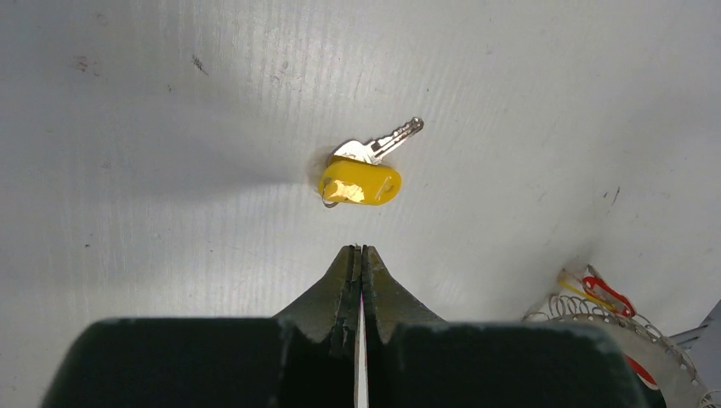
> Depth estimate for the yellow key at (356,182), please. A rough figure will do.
About 18 centimetres
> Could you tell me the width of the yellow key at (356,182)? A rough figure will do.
About 2 centimetres
